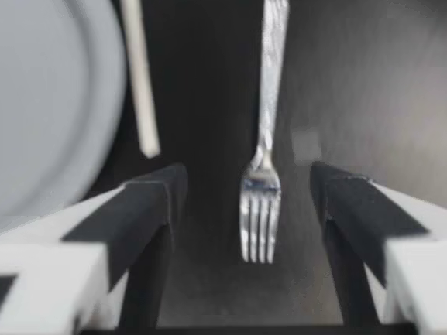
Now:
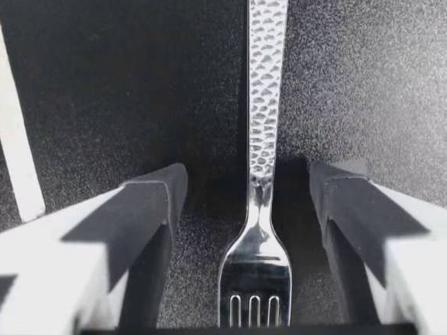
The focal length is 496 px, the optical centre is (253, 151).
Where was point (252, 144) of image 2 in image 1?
[260, 114]
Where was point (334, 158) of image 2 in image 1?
[300, 124]
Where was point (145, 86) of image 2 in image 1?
[209, 85]
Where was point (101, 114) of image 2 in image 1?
[187, 98]
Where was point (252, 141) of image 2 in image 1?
[260, 112]
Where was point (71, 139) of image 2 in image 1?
[172, 109]
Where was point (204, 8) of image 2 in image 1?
[239, 49]
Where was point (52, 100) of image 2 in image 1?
[164, 90]
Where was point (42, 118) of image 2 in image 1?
[158, 98]
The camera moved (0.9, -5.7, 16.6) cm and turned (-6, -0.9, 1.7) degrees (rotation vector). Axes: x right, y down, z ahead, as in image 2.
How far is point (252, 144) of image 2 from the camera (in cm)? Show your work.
In image 1: (260, 114)
Lens distortion: small
With the camera's turn undone = (260, 114) rotated by (6, 0.9, -1.7) degrees = (266, 61)
Parallax in y = 61 − 144 = -83 px
Pixels from centre = 61 − 151 = -90 px
Depth = (focal length × move down − pixels from centre × move ahead) / parallax = (496 × (-5.7) − (-90) × 16.6) / (-83) = (-2827.2 − (-1494)) / (-83) = -1333.2 / (-83) = 16.1 cm
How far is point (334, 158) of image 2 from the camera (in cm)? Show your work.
In image 1: (300, 124)
Lens distortion: small
With the camera's turn undone = (300, 124) rotated by (6, 0.9, -1.7) degrees = (307, 70)
Parallax in y = 70 − 158 = -88 px
Pixels from centre = 70 − 151 = -81 px
Depth = (focal length × move down − pixels from centre × move ahead) / parallax = (496 × (-5.7) − (-81) × 16.6) / (-88) = (-2827.2 − (-1344.6)) / (-88) = -1482.6 / (-88) = 16.8 cm
